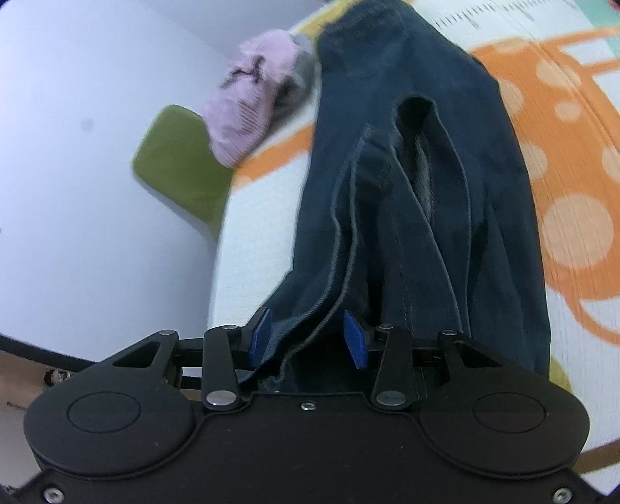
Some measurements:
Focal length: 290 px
The point at 512,83 is at a depth of 9.5 inches.
The range from the camera to the point at 213,360 is 2.7 inches.
The direct distance between the point at 159,202 and the point at 90,333 works out to 25.9 inches.
Of the point at 123,143 and the point at 226,283, the one nearer the lens is the point at 226,283.
Checking the point at 116,167 against the point at 90,333, the one with less depth is the point at 90,333.
